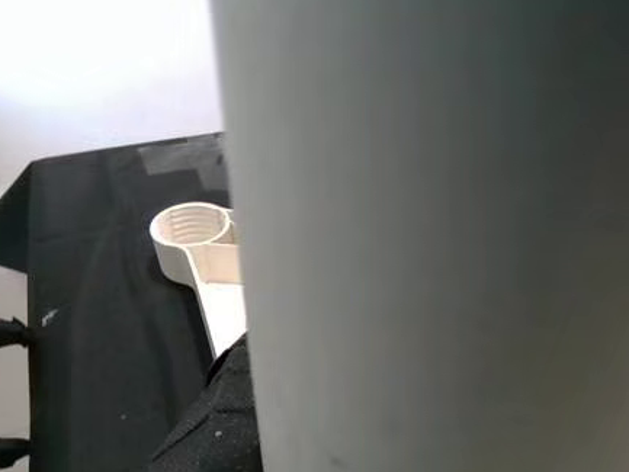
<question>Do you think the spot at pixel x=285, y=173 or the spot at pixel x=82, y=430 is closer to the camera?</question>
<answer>the spot at pixel x=285, y=173</answer>
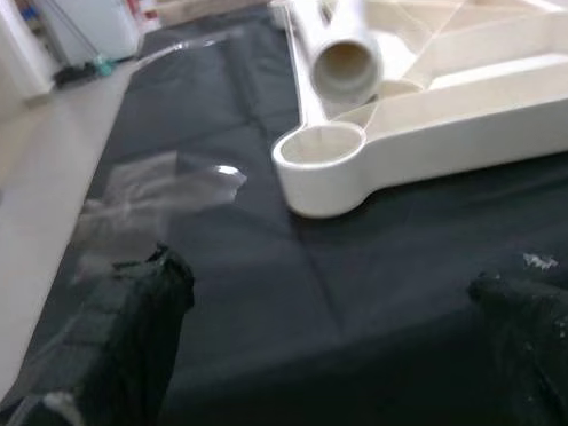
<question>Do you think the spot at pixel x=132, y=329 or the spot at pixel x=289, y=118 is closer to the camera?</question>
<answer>the spot at pixel x=132, y=329</answer>
